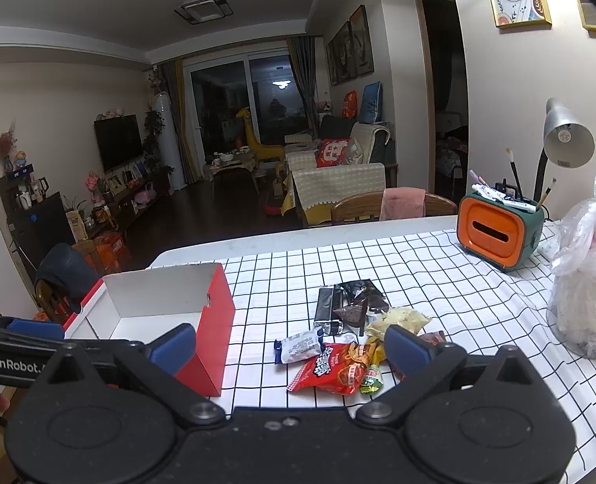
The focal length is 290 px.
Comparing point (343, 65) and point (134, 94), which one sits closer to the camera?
point (343, 65)

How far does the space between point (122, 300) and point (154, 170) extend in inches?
169.06

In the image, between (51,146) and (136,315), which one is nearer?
(136,315)

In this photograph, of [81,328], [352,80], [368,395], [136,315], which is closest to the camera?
[368,395]

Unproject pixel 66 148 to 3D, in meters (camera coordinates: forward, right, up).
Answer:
(2.258, -2.428, 1.042)

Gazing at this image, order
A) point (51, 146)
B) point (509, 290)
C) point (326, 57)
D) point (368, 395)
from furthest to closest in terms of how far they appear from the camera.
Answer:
point (326, 57)
point (51, 146)
point (509, 290)
point (368, 395)

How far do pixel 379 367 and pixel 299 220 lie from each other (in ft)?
7.518

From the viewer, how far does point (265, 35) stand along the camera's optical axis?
12.275 ft

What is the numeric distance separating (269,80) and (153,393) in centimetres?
521.6

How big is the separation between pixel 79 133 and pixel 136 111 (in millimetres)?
1510

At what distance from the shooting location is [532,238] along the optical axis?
481 mm

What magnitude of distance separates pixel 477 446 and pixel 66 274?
1.162m

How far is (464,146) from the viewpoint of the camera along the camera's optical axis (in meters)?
3.128

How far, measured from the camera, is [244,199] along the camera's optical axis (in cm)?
352.2

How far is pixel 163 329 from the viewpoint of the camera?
0.508m

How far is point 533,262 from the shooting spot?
0.547 m

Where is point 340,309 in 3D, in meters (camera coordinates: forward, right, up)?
(0.468, 0.070, -0.110)

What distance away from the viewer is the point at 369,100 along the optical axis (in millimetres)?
2295

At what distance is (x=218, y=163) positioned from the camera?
3.528 m

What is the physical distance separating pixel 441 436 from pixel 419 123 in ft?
8.037

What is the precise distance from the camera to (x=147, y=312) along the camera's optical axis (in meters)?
0.550

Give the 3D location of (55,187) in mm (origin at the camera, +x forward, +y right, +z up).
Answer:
(2114, -2378, 586)
